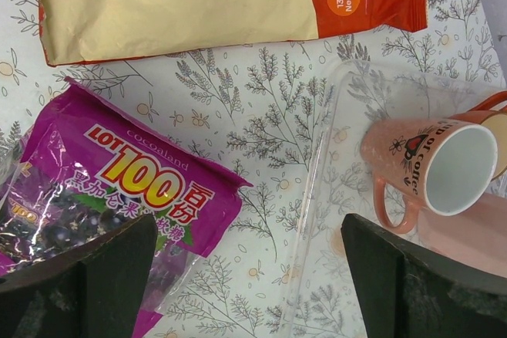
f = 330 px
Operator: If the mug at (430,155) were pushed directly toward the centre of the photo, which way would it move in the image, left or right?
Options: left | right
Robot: left
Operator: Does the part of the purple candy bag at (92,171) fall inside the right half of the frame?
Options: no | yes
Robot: no
